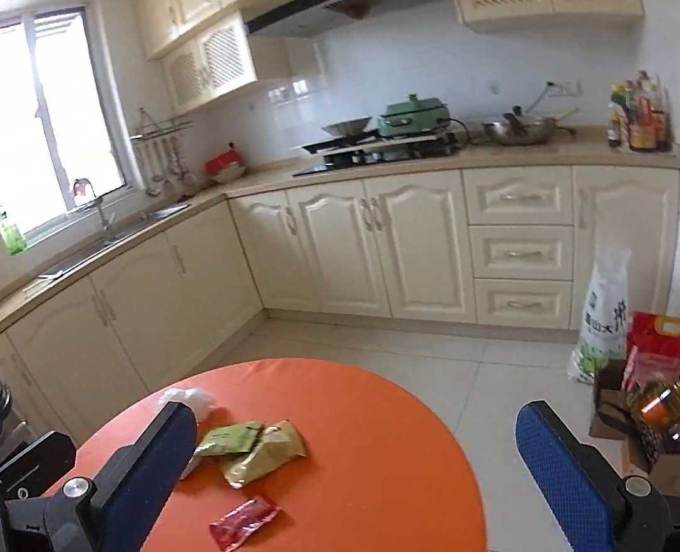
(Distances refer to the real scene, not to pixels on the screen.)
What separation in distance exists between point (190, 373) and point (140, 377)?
0.272 m

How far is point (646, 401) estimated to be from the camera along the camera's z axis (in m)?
0.687

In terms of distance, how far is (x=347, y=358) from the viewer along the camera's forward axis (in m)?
1.642

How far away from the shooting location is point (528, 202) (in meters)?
1.182

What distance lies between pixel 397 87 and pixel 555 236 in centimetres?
105.7

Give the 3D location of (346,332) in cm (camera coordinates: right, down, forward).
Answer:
(3.1, 26.7, 183.5)

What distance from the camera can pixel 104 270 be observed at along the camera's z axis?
1.318m

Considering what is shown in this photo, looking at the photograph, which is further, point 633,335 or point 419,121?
point 419,121

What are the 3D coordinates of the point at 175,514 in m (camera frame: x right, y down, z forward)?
(-0.178, 0.251, 0.327)

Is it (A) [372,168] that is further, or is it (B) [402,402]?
(A) [372,168]

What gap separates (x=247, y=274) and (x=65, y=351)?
40.53 inches

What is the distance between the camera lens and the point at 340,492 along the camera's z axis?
12.90 inches

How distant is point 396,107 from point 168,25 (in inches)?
56.74

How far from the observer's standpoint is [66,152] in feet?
5.326

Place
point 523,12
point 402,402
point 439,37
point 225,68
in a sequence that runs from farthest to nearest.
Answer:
1. point 225,68
2. point 439,37
3. point 523,12
4. point 402,402

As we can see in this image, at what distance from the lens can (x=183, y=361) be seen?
165.1cm

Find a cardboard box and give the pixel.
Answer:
(669, 464)

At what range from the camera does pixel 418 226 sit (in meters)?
1.434
